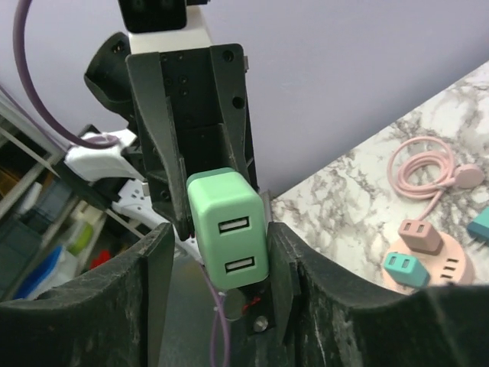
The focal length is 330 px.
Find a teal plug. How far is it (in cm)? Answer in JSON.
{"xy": [226, 204], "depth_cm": 12.5}
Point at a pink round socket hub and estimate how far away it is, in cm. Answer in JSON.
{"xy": [449, 265], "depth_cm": 42.1}
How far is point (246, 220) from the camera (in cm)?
13.0
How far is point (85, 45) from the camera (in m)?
0.68
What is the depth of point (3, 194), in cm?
224.6
